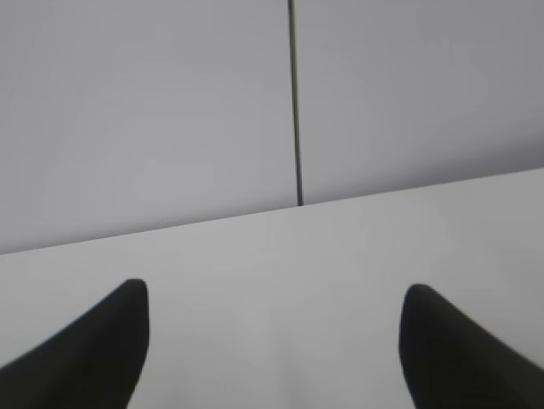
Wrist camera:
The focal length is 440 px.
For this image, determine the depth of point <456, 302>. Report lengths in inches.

Roughly 15.4 inches from the viewpoint.

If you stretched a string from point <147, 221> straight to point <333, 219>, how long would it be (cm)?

Roughly 22.8 centimeters in a straight line.

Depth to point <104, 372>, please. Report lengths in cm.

Estimated at 9.2 centimeters.

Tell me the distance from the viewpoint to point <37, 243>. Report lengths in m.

That's 0.537 meters.

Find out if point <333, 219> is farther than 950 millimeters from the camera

No.

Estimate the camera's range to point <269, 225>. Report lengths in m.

0.521 meters from the camera.

